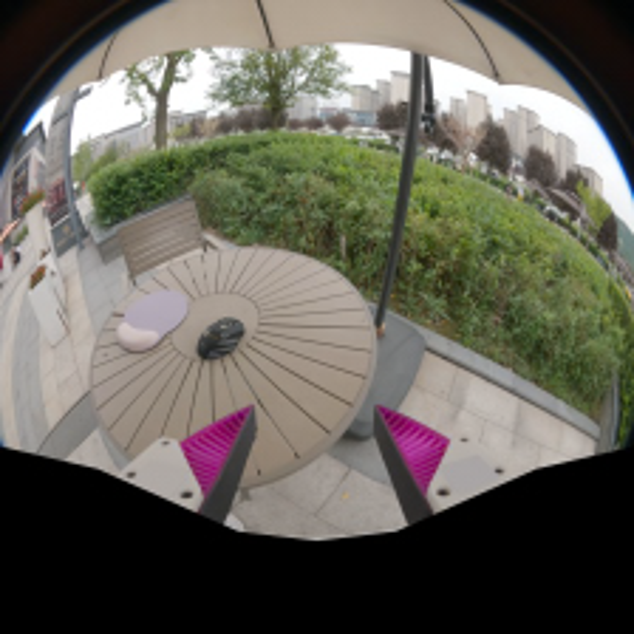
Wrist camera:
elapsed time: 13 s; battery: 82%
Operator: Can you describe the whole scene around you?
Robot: You are outdoors at a round slatted table under a pale parasol, with a dark ridged object and a pale purple and pink pad on the tabletop. A chair with a slatted back stands by the table, and green bushes grow beyond it. Trees and tall buildings are visible in the background under a pale sky.
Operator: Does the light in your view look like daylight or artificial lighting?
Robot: It looks like soft, overcast daylight.
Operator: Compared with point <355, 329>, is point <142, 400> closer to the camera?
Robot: yes
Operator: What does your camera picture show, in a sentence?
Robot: It shows a wide, fisheye view of a gripper with magenta inner pads in front of a round outdoor table, with greenery and city buildings behind.
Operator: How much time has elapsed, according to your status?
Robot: 13 seconds have elapsed.
